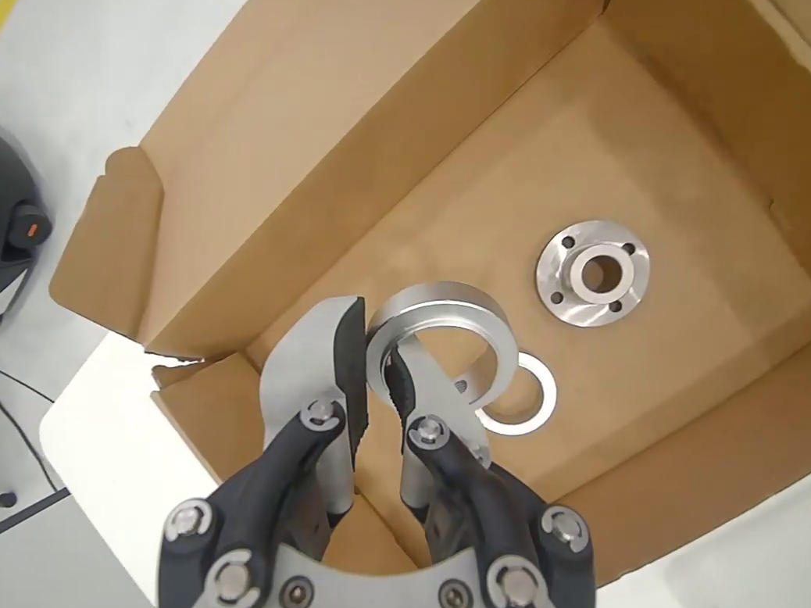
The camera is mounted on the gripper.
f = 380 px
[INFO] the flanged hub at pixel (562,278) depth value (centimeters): 19.3
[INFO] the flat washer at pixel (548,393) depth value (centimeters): 20.7
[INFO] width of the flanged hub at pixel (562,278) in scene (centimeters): 5.7
